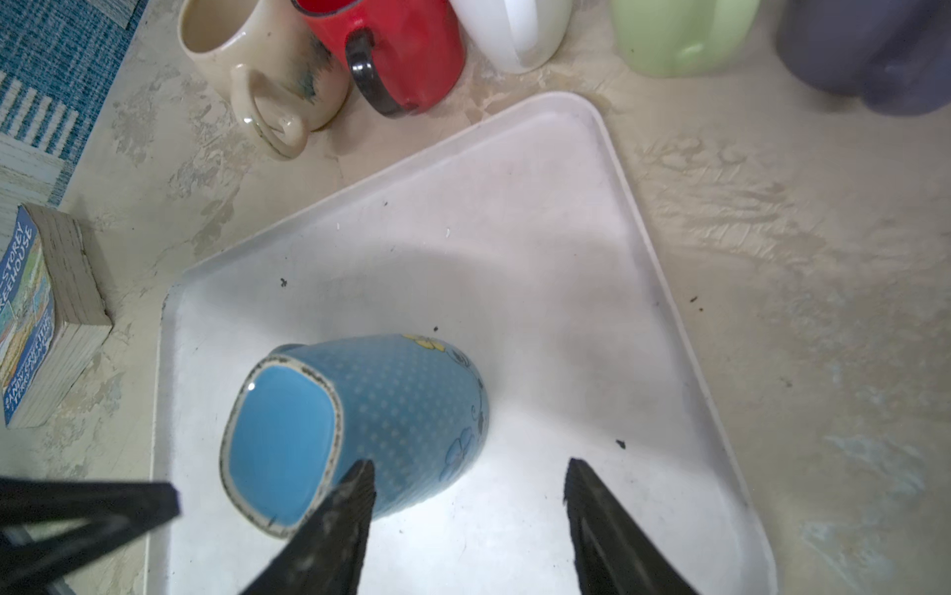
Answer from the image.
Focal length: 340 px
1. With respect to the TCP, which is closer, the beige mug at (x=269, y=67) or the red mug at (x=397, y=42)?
The red mug.
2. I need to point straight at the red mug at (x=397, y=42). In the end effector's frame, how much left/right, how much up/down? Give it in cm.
Left 4.0 centimetres and up 12.3 centimetres.
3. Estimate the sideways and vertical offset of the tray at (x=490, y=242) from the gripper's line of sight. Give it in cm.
Right 1.6 centimetres and up 1.8 centimetres.
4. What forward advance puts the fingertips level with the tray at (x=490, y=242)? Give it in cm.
14.2 centimetres.
